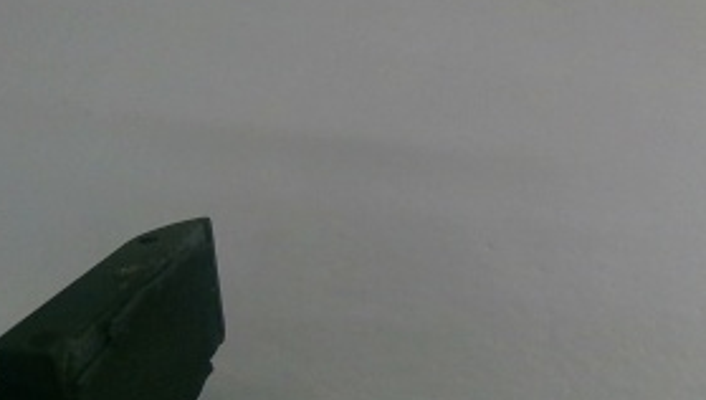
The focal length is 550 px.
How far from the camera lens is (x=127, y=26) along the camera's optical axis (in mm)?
188

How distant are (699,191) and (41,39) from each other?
0.21 m

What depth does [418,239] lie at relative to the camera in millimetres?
149

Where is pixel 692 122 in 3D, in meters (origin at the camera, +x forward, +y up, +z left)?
(0.195, 0.030, -0.128)

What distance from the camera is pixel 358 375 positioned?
0.12 m

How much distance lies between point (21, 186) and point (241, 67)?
0.232 ft

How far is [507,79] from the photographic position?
196 mm

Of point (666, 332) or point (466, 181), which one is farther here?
point (466, 181)

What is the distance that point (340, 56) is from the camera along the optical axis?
7.57 inches

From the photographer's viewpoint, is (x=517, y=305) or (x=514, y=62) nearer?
(x=517, y=305)

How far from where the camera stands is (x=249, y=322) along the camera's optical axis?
0.13 meters

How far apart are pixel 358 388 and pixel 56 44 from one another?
0.455 feet

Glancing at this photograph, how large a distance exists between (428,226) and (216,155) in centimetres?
6.2

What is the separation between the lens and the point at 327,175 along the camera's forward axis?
15.9cm

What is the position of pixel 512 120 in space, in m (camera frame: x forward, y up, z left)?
(0.183, 0.027, -0.054)

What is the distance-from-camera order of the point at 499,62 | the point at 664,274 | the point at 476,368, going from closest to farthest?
the point at 476,368 < the point at 664,274 < the point at 499,62

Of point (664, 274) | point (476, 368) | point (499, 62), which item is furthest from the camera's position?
point (499, 62)

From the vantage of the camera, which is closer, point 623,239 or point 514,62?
point 623,239

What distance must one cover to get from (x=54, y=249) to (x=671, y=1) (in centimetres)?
26.8

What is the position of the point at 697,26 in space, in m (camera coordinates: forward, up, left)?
(0.236, 0.080, -0.157)

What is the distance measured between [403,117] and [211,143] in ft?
0.19

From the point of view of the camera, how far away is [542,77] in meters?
0.20

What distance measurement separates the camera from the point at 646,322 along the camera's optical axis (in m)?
0.14
